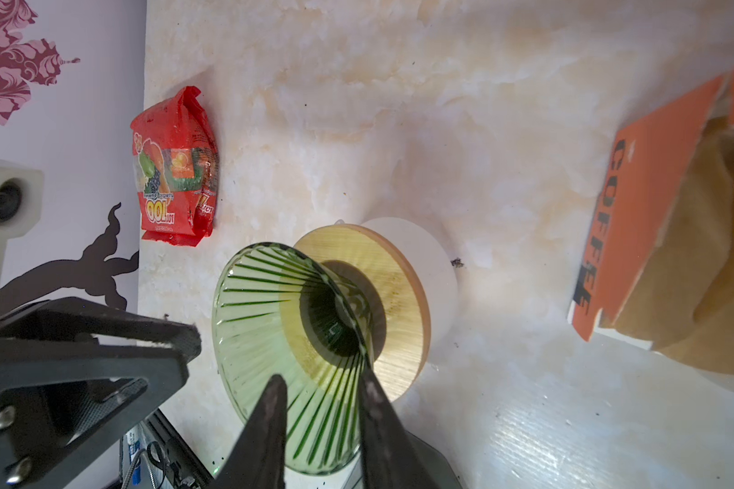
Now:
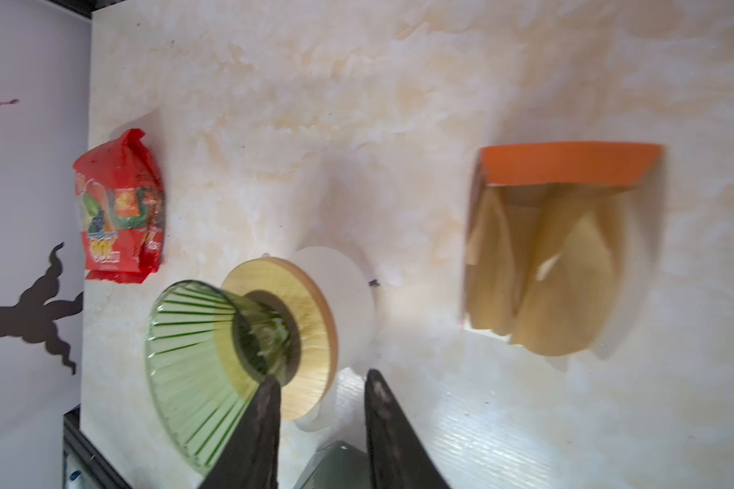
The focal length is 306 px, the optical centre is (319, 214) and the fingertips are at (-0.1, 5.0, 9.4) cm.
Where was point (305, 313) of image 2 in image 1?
[393, 291]
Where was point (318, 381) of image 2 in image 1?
[405, 370]
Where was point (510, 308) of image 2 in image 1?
[693, 308]
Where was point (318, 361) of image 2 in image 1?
[400, 347]
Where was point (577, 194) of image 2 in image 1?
out of view
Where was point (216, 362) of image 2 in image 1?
[283, 336]
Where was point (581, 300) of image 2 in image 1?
out of view
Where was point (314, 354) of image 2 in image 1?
[399, 338]
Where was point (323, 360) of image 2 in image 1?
[408, 347]
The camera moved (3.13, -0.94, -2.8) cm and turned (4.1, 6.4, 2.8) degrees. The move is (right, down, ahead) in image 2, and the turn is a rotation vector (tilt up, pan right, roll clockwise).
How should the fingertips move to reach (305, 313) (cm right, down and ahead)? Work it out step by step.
Match in image 1: (393, 291)
Lens distortion: small
Corrected for the turn = (393, 291) rotated by (-4.1, -6.4, -2.8) degrees = (363, 310)
Disparity in x = 363 − 305 = 58 px
Pixels from centre = 363 − 319 = 44 px
Depth = (focal length × move right − pixels from centre × move ahead) / disparity = (306 × 3.13 − 44 × (-2.8)) / 58 = (957.78 − (-123.2)) / 58 = 1080.98 / 58 = 18.6 cm
Right of the camera ≈ -0.9 cm
Down from the camera ≈ 5.7 cm
From the fingertips = (right, down, depth) − fingertips = (-0.9, 5.7, 18.6) − (-0.1, 5.0, 9.4) = (-0.8, 0.7, 9.2) cm
Between the fingers? no
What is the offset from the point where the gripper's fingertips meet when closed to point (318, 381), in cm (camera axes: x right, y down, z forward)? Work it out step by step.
Match in image 1: (405, 370)
Lens distortion: small
Corrected for the turn = (405, 370) rotated by (-4.1, -6.4, -2.8) degrees = (380, 390)
Disparity in x = 380 − 318 = 62 px
Pixels from centre = 380 − 319 = 61 px
Depth = (focal length × move right − pixels from centre × move ahead) / disparity = (306 × 3.13 − 61 × (-2.8)) / 62 = (957.78 − (-170.8)) / 62 = 1128.58 / 62 = 18.2 cm
Right of the camera ≈ -0.1 cm
Down from the camera ≈ 9.3 cm
From the fingertips = (right, down, depth) − fingertips = (-0.1, 9.3, 18.2) − (-0.1, 5.0, 9.4) = (0.0, 4.3, 8.8) cm
Between the fingers? no
